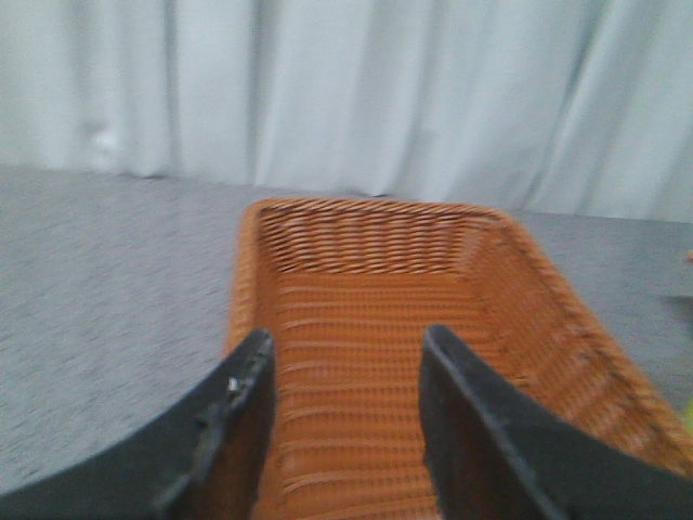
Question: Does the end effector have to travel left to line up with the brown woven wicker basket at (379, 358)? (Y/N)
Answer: N

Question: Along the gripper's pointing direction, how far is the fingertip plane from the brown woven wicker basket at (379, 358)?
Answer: 231 mm

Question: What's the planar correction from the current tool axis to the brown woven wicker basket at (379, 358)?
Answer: 27 mm to the right, then 143 mm down

